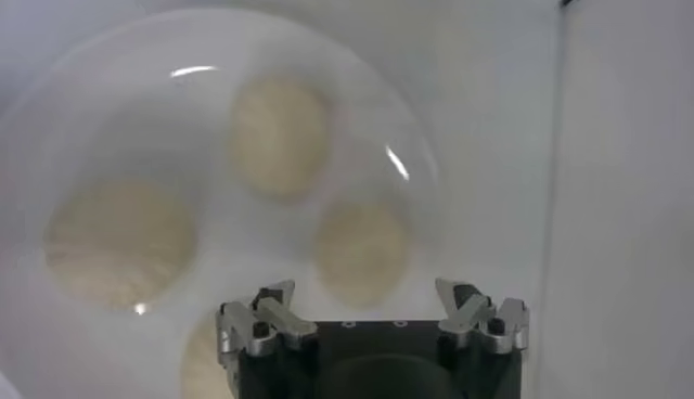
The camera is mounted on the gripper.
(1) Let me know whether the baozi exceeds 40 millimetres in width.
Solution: Yep
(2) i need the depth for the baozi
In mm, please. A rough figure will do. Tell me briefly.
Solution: Roughly 301 millimetres from the viewpoint.
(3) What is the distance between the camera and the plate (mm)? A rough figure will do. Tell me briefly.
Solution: Depth: 245 millimetres.
